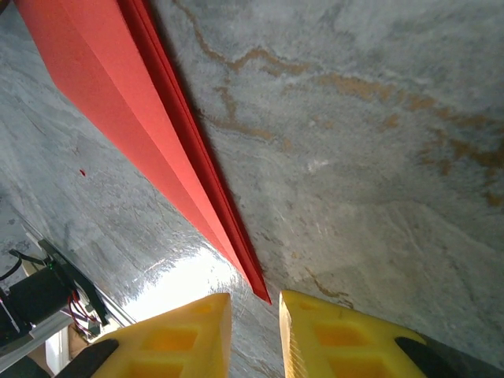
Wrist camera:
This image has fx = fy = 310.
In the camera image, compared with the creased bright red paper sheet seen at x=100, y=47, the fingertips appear lower.
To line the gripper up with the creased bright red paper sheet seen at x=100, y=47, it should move 5.0 cm to the left and 7.1 cm up.
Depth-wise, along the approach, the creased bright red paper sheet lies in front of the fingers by 3.8 cm.
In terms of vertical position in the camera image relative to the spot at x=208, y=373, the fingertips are further up.
